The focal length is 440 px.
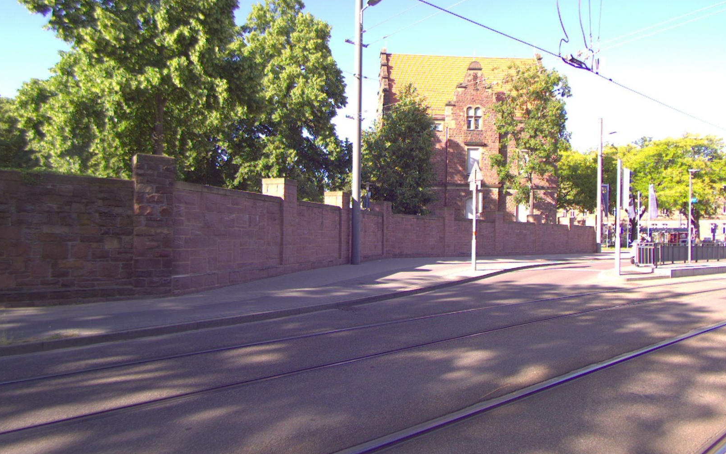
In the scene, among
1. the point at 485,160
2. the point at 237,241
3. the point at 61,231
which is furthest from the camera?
the point at 485,160

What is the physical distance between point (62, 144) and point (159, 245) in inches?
329

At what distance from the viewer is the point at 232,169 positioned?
3629 centimetres

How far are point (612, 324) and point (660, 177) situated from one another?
50.0m

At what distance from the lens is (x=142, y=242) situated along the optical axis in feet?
28.8

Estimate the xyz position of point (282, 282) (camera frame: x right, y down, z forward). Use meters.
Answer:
(-1.98, 1.32, 10.91)

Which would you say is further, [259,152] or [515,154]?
[515,154]

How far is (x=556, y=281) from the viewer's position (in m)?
13.5

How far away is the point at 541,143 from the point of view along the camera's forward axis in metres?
36.5

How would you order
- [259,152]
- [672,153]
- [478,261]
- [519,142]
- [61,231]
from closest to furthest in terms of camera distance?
1. [61,231]
2. [478,261]
3. [259,152]
4. [519,142]
5. [672,153]

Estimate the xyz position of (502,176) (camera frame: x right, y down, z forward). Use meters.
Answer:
(12.80, -4.46, 40.74)

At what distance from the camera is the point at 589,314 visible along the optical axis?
8419 mm

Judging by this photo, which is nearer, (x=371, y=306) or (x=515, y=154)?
(x=371, y=306)

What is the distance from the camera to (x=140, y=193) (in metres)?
8.74

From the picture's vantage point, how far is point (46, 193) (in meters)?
7.99

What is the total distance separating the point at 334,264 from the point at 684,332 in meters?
10.5

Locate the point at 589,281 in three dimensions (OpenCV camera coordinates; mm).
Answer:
(7027, 1620, 13786)

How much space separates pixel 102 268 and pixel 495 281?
10.3 meters

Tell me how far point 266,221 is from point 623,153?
56151 mm

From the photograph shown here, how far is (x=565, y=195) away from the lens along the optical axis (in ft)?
216

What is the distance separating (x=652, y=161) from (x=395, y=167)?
43080mm

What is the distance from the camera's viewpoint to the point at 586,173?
210ft

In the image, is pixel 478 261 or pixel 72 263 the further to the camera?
pixel 478 261
